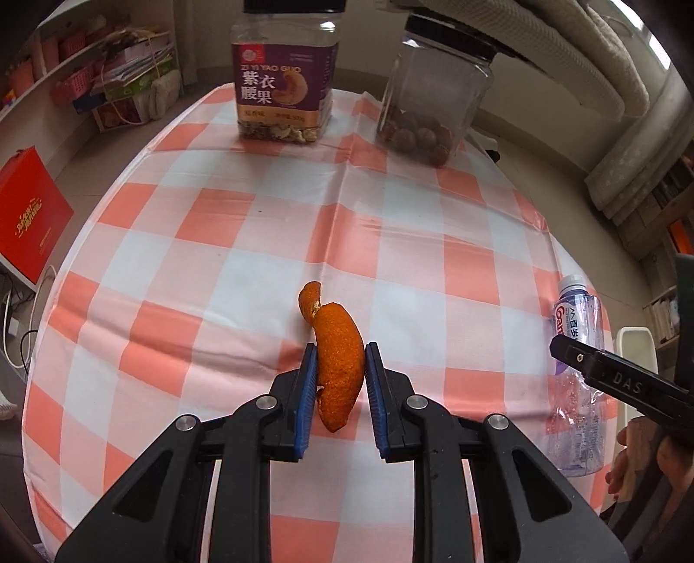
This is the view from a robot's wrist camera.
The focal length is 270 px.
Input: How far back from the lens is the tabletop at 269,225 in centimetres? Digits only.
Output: 19.7
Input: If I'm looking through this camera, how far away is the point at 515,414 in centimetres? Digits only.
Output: 15.5
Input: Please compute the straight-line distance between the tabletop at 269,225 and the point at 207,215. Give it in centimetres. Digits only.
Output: 5.7
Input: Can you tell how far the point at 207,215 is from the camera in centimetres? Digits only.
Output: 19.6
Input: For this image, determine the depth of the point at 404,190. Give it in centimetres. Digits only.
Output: 23.4
